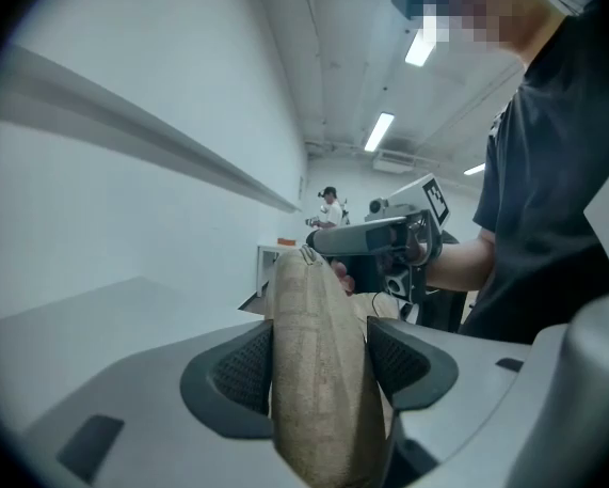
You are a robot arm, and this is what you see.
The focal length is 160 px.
From where this photo was taken, how far away is the spot at pixel (189, 242)? Reply in plain English. Close to 103.2 cm.
From the camera's point of view, is the spot at pixel (405, 207) more than 10 cm away? Write 1 for yes and 0 for no. 1
I want the depth gap: how far behind the spot at pixel (167, 279) is the spot at pixel (348, 132)? Reply in plain English. Close to 255.3 cm.
how far away is the spot at pixel (187, 255) from the camera in this shot
Reply in plain English. About 102.0 cm from the camera.
How do the spot at pixel (240, 197) and the spot at pixel (212, 254) compare, which is closer to the camera? Reply in plain English. Looks like the spot at pixel (212, 254).
Please give distance of the spot at pixel (405, 207) from the spot at pixel (212, 254). Reply in plain English. Estimated: 147.4 cm.
What's the as-the-crow-flies distance from the spot at pixel (189, 242) to the spot at pixel (167, 279)? Reply in plain English. Somewhere around 29.1 cm.
Please compute the straight-line distance between the spot at pixel (348, 132) and the spot at pixel (240, 197). Reply in plain English. Around 334.8 cm, point to point.
